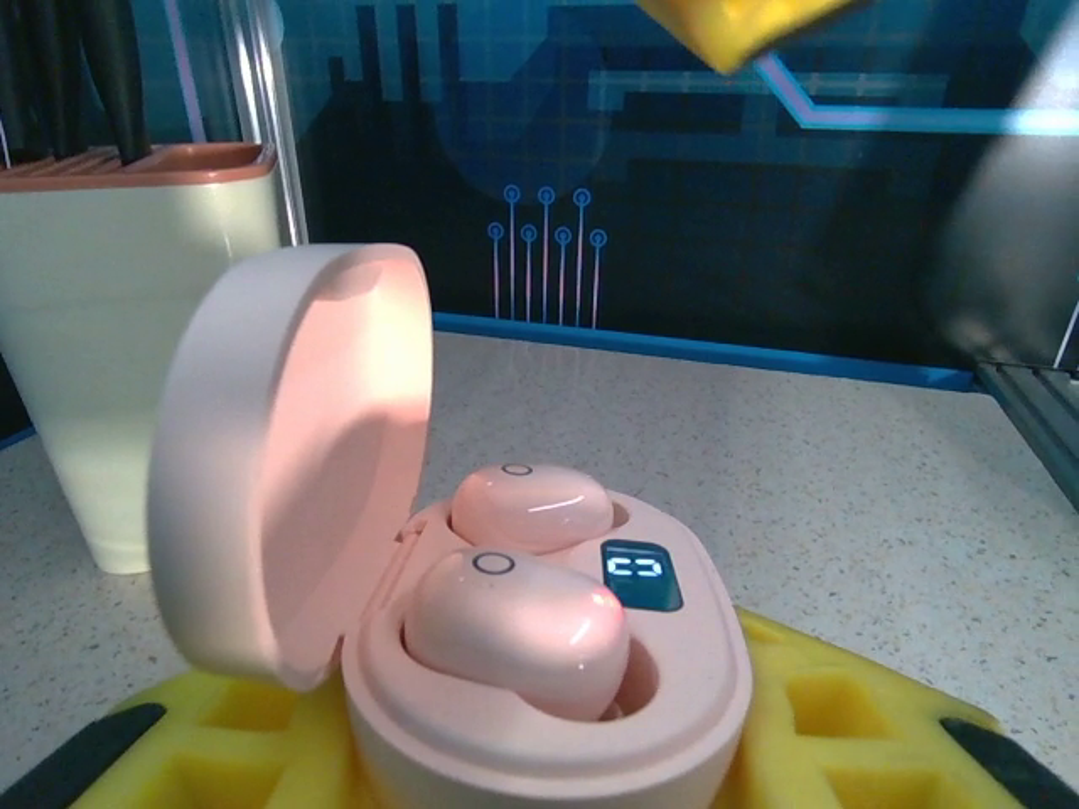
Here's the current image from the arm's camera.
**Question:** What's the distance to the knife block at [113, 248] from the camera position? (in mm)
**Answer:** roughly 272mm

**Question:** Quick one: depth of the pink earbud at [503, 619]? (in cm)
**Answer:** roughly 5.8cm

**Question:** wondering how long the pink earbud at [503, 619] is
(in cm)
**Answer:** roughly 2.1cm

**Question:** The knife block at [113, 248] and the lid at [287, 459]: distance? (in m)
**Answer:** roughly 0.268m

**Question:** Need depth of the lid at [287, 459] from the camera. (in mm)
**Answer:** roughly 64mm

